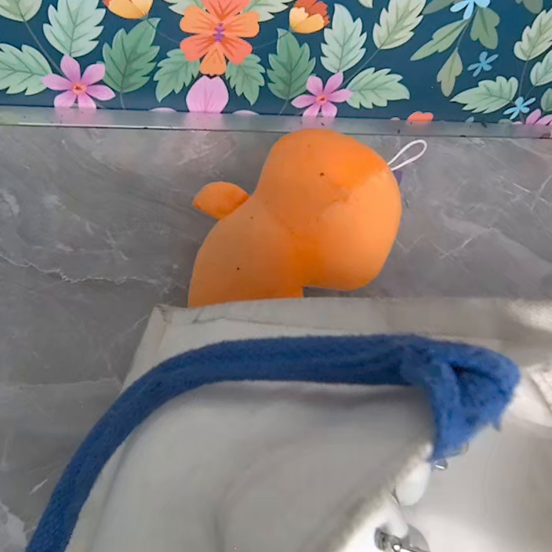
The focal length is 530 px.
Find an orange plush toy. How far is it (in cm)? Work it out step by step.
Position in the image: (311, 234)
Edges: (218, 221), (400, 205)
Size in pixels = sqrt((400 - 218)^2 + (221 - 205)^2) = 183 px
Physical size: about 13.9 cm
Depth = focal length * physical size / size in pixels = 530 * 13.9 / 183 = 40.3 cm
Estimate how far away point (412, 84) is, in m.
0.547
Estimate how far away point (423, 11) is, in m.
0.477
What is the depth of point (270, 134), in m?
0.525
